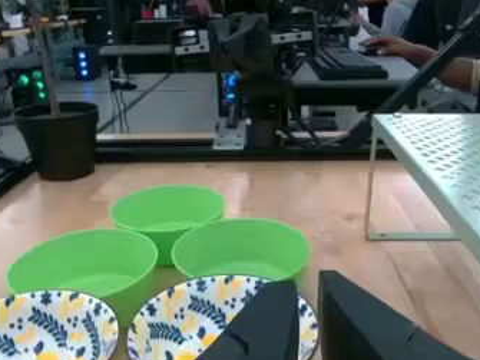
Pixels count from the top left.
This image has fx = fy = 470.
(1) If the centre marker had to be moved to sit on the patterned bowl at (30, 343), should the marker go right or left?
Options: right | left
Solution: left
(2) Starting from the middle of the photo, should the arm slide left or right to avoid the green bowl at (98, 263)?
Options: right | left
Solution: right
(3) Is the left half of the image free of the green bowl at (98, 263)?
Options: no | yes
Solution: no
